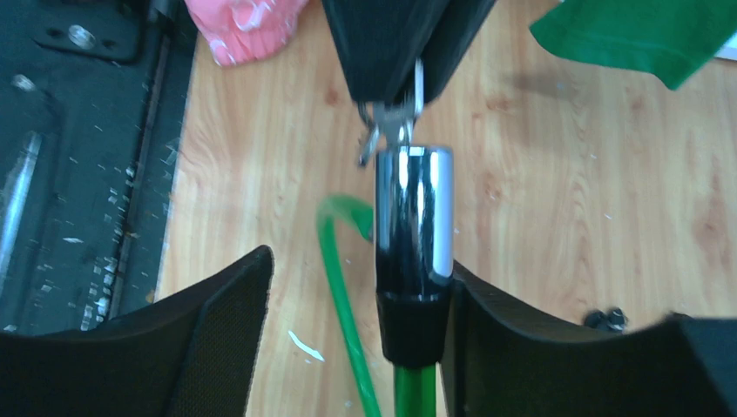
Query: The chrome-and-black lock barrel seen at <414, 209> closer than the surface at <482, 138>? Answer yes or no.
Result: Yes
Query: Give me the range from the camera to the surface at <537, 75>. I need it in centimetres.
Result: 39.3
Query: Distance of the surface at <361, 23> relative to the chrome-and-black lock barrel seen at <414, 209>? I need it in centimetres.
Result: 4.6
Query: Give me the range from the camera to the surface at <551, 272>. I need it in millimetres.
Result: 356
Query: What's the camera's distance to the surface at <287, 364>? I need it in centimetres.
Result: 28.2
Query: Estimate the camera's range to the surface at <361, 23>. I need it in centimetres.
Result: 8.5
